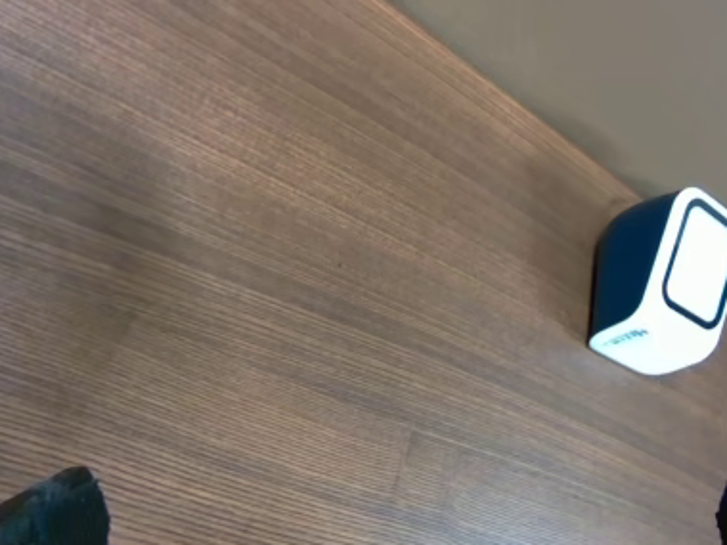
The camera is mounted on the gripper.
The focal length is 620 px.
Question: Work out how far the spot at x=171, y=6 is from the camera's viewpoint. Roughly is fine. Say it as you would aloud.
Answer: thirty-six centimetres

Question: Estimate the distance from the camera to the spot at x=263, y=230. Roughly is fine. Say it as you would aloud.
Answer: thirty-five centimetres

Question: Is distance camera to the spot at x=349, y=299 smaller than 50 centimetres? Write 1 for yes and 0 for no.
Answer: 1

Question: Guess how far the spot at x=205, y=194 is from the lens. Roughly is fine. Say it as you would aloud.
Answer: thirty-four centimetres

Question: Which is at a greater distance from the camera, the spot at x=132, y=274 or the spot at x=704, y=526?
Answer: the spot at x=704, y=526

